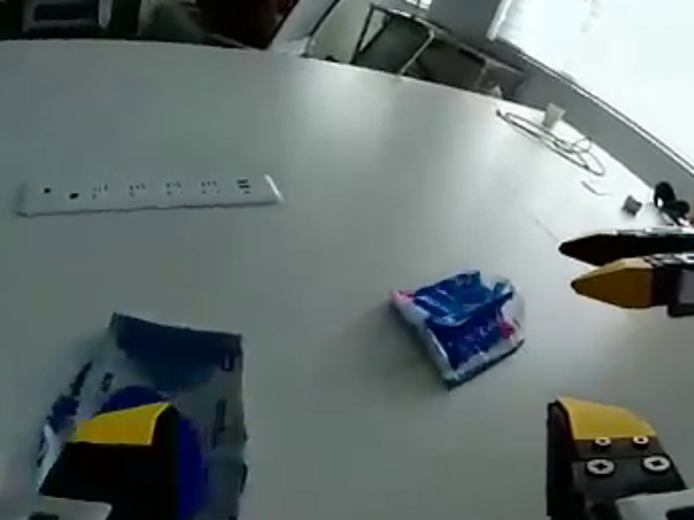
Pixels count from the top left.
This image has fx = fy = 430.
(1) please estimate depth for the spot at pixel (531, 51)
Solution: 2252 mm
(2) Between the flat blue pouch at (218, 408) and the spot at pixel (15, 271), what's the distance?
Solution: 216 mm
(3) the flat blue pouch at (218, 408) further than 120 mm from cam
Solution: yes
